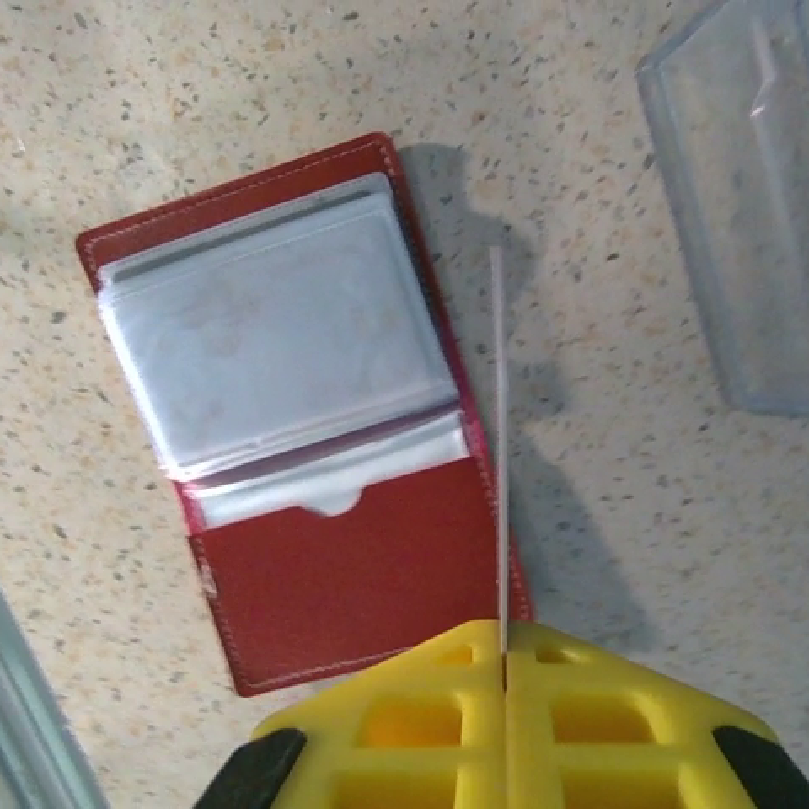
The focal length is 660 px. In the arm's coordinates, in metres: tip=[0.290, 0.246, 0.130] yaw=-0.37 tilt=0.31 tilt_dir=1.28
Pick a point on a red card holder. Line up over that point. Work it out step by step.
Red card holder: pixel (319, 590)
Where the gripper would land: (513, 465)
Gap right in the image ≈ -0.063 m
Gap up in the image ≈ -0.040 m
Image right, in the arm's axes = (cos(yaw), sin(yaw)) = (cos(-0.37), sin(-0.37)) = (0.932, -0.362)
Image up, in the arm's axes = (-sin(yaw), cos(yaw)) = (0.362, 0.932)
Move = gap right · image right + gap up · image up = -0.063 · (0.932, -0.362) + (-0.040) · (0.362, 0.932) = (-0.073, -0.014) m
New position = tip + move = (0.290, 0.246) + (-0.073, -0.014) = (0.217, 0.232) m
Distance to move = √((-0.073)² + (-0.014)²) = 0.074 m
Lined up before moving (within 0.02 m)? 0.074 ≥ 0.02, so no
